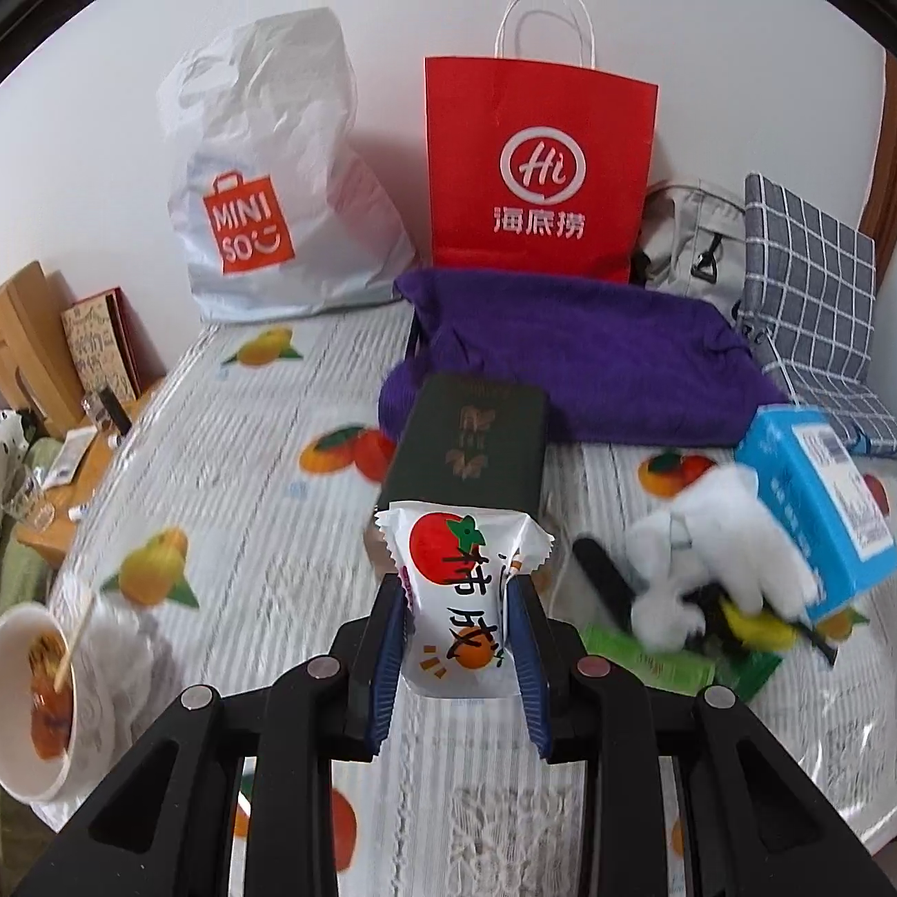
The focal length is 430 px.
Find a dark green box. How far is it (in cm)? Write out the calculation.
Position in the image: (470, 442)
Opposite edges: (398, 440), (545, 448)
Size in pixels = sqrt((545 - 398)**2 + (448 - 440)**2) = 147 px
Actual size ~ 7.8 cm
Distance from the camera = focal length * actual size / size in pixels = 430 * 7.8 / 147 = 22.8 cm
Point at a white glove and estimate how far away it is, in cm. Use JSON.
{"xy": [719, 553], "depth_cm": 18.8}
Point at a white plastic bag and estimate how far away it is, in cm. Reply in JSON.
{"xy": [270, 180], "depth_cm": 26.5}
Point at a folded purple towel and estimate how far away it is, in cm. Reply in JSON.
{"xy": [588, 346], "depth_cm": 37.8}
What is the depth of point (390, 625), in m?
0.091
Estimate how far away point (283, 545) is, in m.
0.250
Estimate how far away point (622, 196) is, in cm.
34.3
